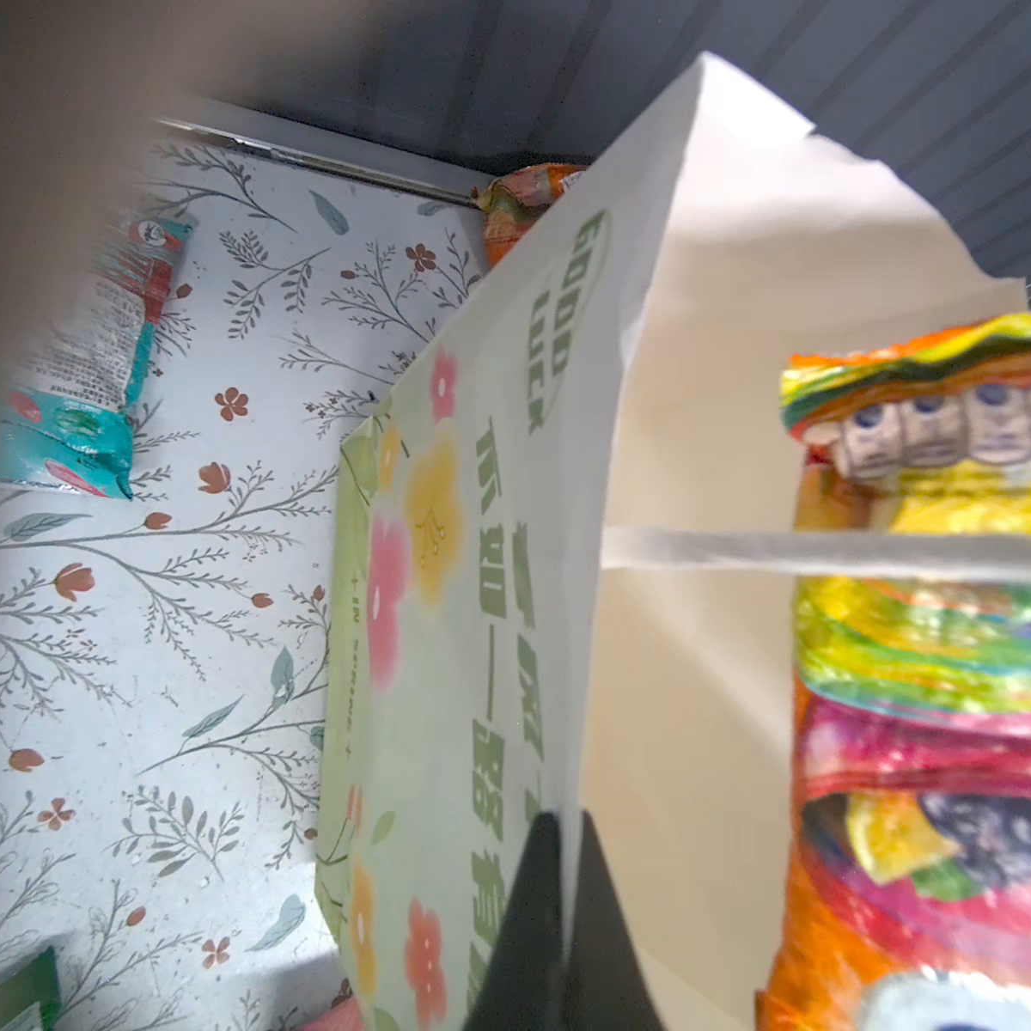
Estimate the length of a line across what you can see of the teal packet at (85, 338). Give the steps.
Physical size ≈ 12.0 cm
Endpoints: (53, 487), (110, 225)
Apparent size = √((110 - 53)² + (487 - 225)²) = 268 px
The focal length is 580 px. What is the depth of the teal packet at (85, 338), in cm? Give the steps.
Distance from the camera = focal length · physical size / apparent size = 580 · 12.0 / 268 = 26.0 cm
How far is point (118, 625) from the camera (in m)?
0.278
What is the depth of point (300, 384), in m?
0.331
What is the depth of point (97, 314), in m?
0.266
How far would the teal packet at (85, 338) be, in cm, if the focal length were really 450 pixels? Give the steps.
Distance from the camera = focal length · physical size / apparent size = 450 · 12.0 / 268 = 20.1 cm
